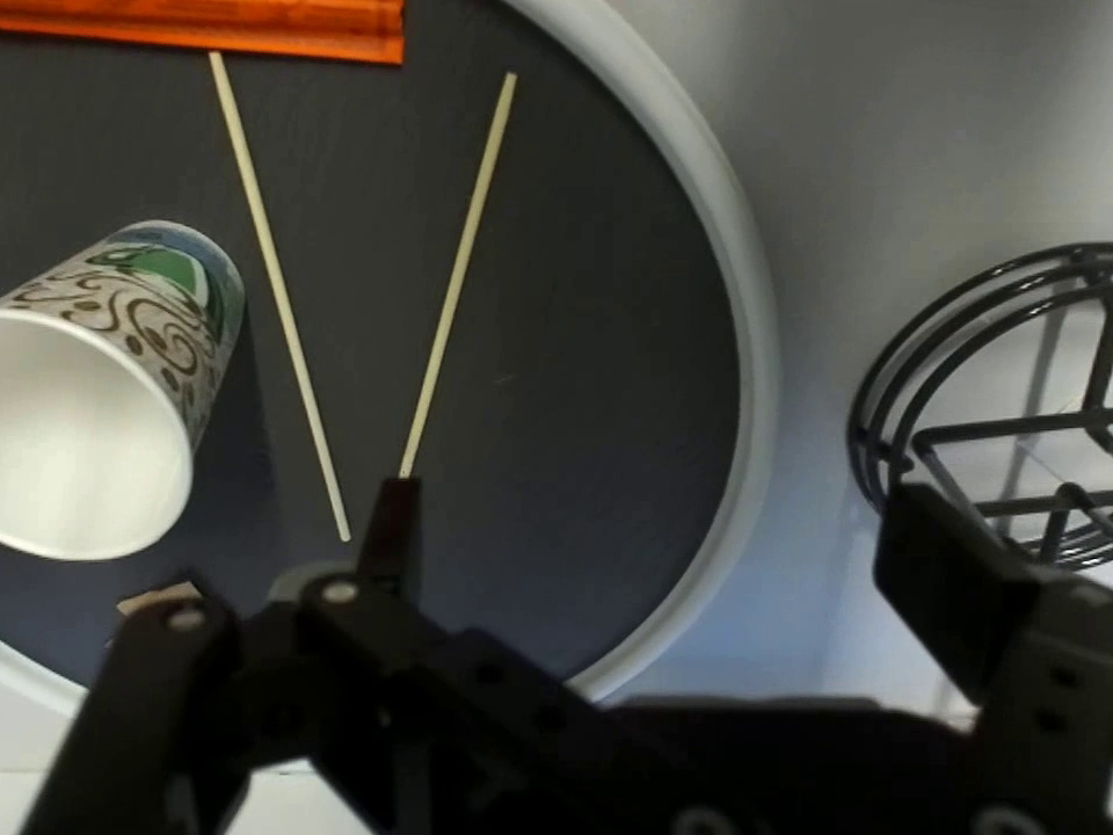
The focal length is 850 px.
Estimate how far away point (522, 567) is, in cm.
42.5
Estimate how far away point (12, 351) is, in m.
0.26
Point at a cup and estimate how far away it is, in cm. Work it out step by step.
Pixel: (52, 386)
Edge pixels: (28, 282), (157, 538)
Size in pixels = √((157 − 28)² + (538 − 282)²) = 287 px
Real size ≈ 8.9 cm
Depth = focal length × real size ÷ size in pixels = 850 × 8.9 ÷ 287 = 26.4 cm
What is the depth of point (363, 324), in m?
0.36
